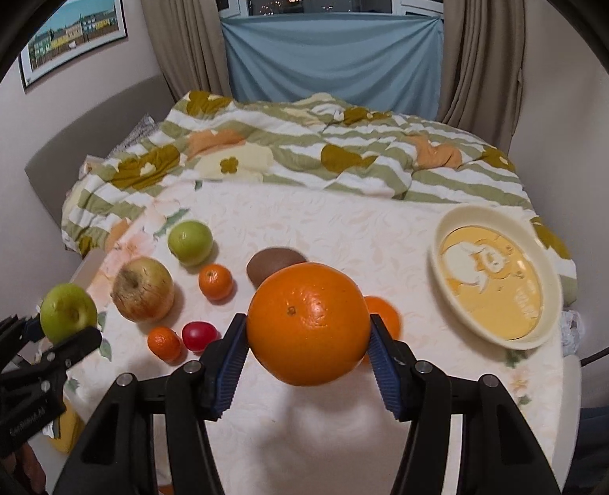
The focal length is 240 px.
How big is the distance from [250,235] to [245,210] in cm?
5.1

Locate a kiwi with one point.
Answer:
(275, 263)

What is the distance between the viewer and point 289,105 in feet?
3.566

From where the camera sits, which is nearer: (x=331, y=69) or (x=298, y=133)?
(x=298, y=133)

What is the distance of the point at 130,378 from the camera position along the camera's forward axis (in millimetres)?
59

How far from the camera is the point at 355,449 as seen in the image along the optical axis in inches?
5.54

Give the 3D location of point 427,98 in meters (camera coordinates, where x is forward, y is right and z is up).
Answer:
(1.114, 0.728, 0.898)

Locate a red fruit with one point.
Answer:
[198,335]

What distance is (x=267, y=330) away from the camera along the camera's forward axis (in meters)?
0.093

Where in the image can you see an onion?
(143,288)

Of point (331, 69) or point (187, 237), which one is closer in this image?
point (187, 237)

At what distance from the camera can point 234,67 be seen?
4.050ft

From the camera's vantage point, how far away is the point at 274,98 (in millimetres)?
1380

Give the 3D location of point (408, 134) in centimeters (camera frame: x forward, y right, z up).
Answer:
(80.9, 40.0, 44.2)

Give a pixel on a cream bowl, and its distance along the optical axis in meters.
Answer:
[499, 225], 0.257 meters

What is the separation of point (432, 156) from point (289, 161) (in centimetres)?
49.2

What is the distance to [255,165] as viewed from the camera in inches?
28.90

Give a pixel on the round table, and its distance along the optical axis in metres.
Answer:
(305,430), 0.156 metres

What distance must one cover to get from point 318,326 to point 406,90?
1.533m

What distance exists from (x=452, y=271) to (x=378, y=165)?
0.442m

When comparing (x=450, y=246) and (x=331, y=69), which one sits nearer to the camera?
(x=450, y=246)

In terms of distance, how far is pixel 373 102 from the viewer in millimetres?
1245
